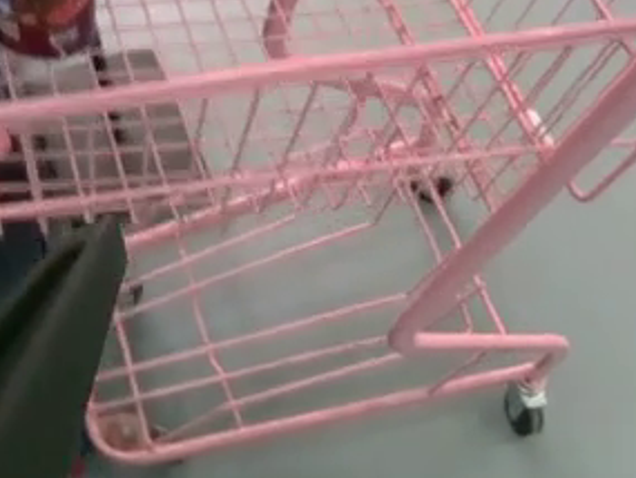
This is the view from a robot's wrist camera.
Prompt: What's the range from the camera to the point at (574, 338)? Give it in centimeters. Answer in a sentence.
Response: Relative to the camera, the point at (574, 338) sits at a depth of 109.9cm.

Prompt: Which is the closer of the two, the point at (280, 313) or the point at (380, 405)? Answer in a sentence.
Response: In this photo, of the point at (280, 313) and the point at (380, 405), the one closer to the camera is the point at (380, 405).

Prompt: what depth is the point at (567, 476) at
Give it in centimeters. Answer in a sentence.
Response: From where the picture was taken, the point at (567, 476) is about 99.7cm away.

